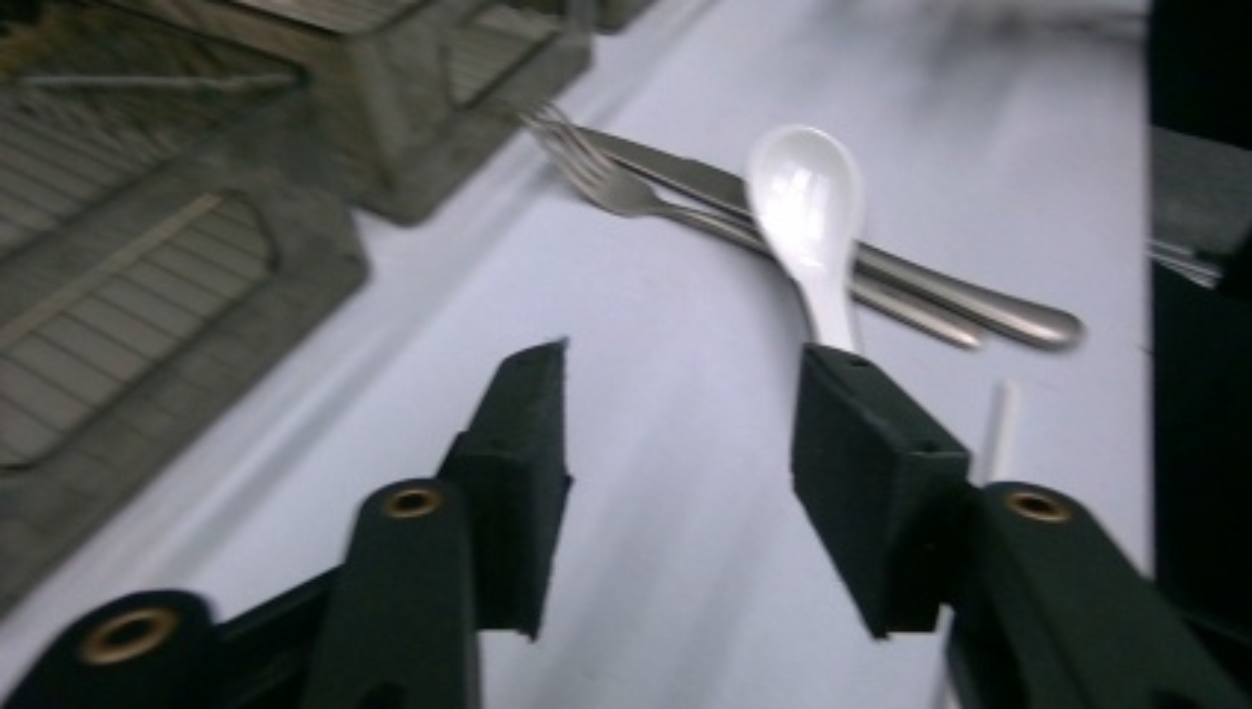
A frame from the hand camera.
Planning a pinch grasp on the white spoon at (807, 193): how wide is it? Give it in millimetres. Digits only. 33
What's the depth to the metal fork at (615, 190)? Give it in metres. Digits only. 0.268
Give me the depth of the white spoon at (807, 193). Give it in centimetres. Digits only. 23.7
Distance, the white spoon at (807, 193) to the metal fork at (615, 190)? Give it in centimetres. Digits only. 7.9
